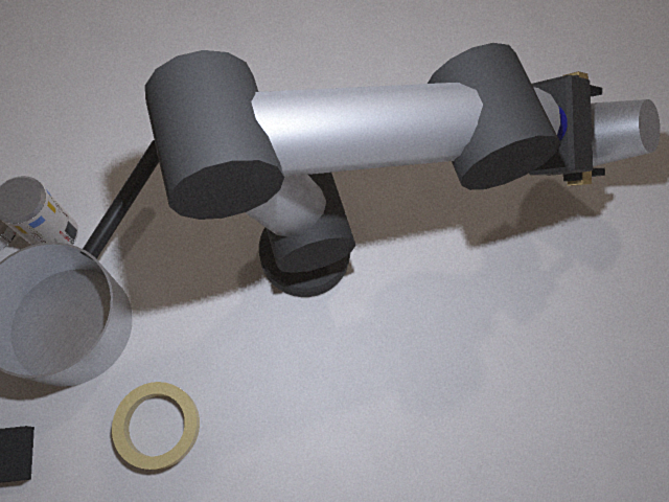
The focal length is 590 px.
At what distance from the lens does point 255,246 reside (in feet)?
2.766

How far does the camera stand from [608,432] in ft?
2.546

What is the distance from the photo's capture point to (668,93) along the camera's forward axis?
0.969 m

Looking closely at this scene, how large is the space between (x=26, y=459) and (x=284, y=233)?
17.00 inches

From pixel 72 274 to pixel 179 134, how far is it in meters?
0.452

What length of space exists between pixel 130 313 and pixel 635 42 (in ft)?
3.025

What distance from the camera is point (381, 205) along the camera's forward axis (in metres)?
0.875

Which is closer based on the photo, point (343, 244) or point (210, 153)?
point (210, 153)

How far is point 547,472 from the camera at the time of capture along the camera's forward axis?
75.5cm

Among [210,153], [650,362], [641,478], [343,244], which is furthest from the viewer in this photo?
[650,362]

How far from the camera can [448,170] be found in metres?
0.901

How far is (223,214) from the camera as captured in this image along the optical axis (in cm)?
52.0

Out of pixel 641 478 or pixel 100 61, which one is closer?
pixel 641 478

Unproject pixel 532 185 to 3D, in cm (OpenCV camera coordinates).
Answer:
(30.0, -9.9, 89.8)

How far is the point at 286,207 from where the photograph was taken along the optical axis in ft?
1.939

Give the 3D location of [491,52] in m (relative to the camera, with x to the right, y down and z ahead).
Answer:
(0.148, -0.187, 0.558)

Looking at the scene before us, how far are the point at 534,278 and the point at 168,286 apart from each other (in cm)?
52.0

